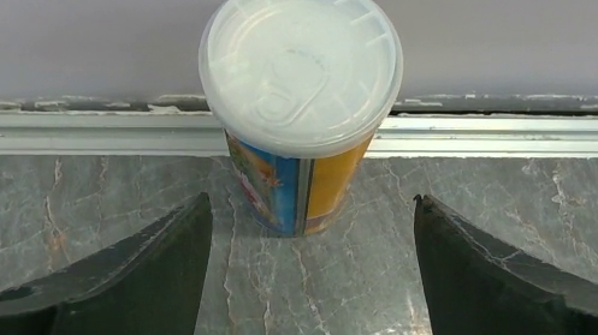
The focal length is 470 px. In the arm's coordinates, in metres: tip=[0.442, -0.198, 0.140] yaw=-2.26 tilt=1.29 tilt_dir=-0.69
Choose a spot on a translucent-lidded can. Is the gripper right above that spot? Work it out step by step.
Translucent-lidded can: at (302, 58)
Spot straight below the gripper: (308, 276)
Gap right in the image ≈ -0.004 m
Gap up in the image ≈ 0.044 m
Image right, in the arm's axes = (cos(yaw), sin(yaw)) = (cos(-2.26), sin(-2.26)) = (-0.636, -0.772)
Image up, in the arm's axes = (-sin(yaw), cos(yaw)) = (0.772, -0.636)
Move = gap right × image right + gap up × image up = -0.004 × (-0.636, -0.772) + 0.044 × (0.772, -0.636) = (0.037, -0.025) m
Target = tip + move = (0.442, -0.198) + (0.037, -0.025) = (0.479, -0.223) m
Distance to move = √(0.037² + (-0.025)²) = 0.045 m
Lined up (within 0.02 m)? 0.045 ≥ 0.02, so no
